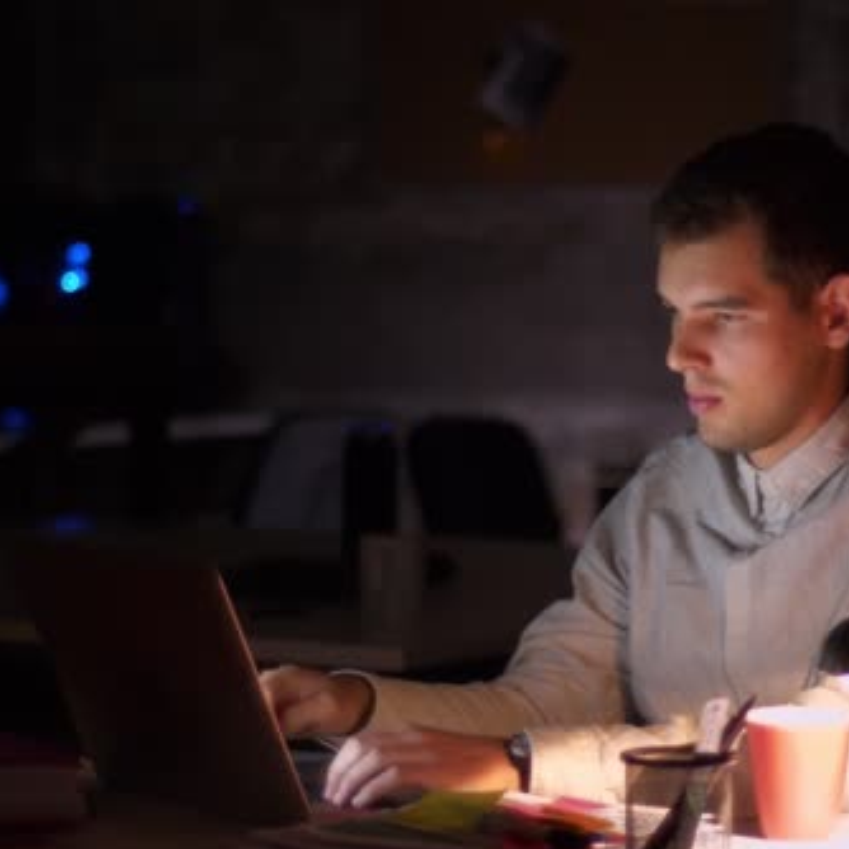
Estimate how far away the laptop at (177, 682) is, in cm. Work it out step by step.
Endpoints: (13, 548), (306, 818)
Real span ≈ 36.5 cm
Span in the image = √((306 - 13)² + (818 - 548)²) = 398 px
Focal length ≈ 2250 px
Depth = focal length · real span / span in the image = 2250 · 36.5 / 398 = 206.3 cm
